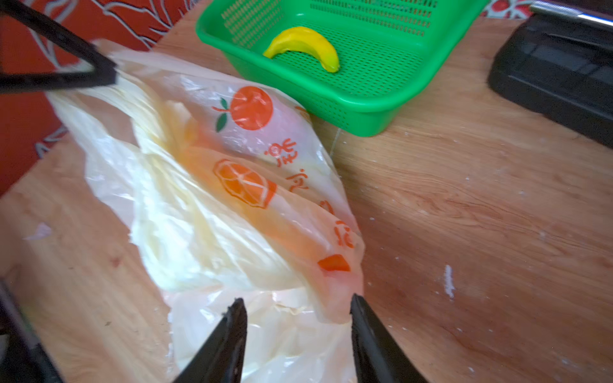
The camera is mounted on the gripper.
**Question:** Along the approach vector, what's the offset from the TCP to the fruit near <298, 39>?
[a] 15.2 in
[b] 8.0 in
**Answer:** a

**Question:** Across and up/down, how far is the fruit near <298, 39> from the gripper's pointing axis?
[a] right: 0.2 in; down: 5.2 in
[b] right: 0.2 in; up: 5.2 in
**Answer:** b

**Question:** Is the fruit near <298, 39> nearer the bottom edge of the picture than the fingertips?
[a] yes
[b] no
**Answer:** b

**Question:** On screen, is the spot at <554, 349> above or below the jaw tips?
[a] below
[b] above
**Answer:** a

